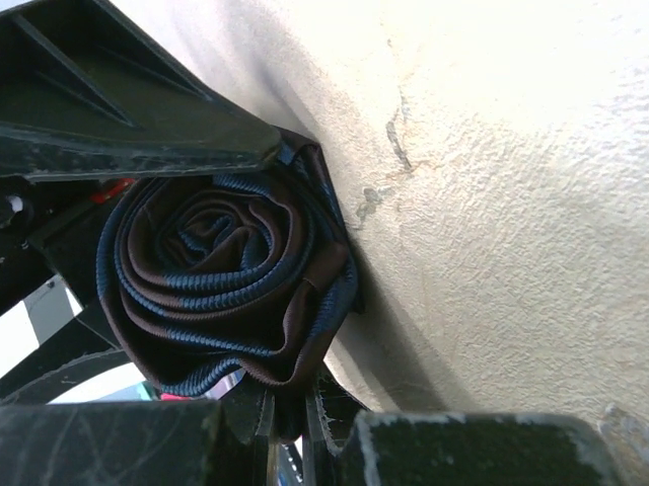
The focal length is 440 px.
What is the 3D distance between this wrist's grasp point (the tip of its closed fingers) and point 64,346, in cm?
10.5

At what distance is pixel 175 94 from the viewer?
4.91 inches

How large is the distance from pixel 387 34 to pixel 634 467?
8.1 cm

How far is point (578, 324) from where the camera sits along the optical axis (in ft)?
0.230

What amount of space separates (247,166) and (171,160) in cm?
1.9

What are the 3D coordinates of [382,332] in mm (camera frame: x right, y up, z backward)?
(17, -26, -129)

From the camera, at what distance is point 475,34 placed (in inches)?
2.78

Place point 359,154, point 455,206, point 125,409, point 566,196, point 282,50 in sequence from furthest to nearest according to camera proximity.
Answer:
1. point 282,50
2. point 359,154
3. point 455,206
4. point 566,196
5. point 125,409

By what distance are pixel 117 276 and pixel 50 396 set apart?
9.3 centimetres

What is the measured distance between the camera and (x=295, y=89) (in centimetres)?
13.2

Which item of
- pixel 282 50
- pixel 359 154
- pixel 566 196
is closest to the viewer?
pixel 566 196

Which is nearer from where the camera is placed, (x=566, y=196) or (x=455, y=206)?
(x=566, y=196)

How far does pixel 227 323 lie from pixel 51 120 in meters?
0.071

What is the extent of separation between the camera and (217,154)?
4.41 inches

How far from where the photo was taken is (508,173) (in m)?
0.073

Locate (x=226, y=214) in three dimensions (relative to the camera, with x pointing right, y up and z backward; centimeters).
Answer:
(-2.9, 0.9, -13.0)

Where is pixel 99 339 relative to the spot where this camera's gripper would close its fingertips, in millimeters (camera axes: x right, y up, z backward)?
(-85, -3, -36)

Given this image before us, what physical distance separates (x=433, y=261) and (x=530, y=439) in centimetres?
6.7

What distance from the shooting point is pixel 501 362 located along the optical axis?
0.089 meters

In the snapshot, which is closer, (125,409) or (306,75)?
(125,409)

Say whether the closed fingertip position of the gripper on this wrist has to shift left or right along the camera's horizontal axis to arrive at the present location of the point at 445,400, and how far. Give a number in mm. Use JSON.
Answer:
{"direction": "right", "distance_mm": 41}

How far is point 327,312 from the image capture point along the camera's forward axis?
0.115 metres

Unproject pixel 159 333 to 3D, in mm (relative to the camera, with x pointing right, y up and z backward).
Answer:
(-45, -25, -116)

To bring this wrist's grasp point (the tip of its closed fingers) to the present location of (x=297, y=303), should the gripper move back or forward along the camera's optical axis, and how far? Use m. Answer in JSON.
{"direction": "back", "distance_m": 0.032}

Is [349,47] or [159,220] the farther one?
[159,220]

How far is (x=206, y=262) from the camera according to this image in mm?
119
